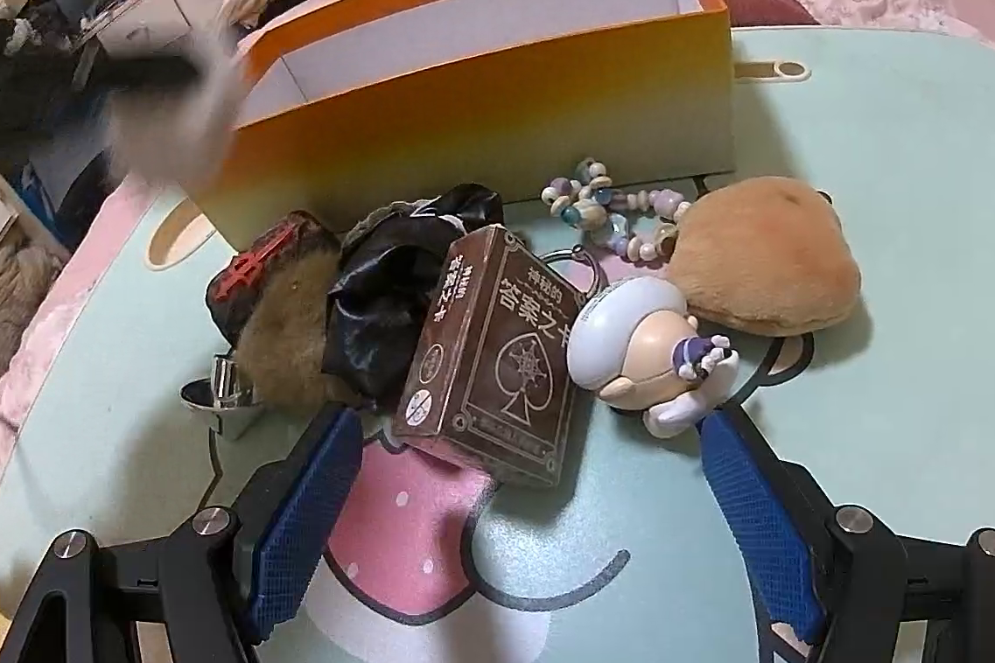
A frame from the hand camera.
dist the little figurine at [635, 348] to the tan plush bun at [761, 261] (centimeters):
4.0
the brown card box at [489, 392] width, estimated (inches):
1.5
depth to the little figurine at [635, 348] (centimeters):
12.1
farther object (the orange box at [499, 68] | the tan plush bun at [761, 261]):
orange box
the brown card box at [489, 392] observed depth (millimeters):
114
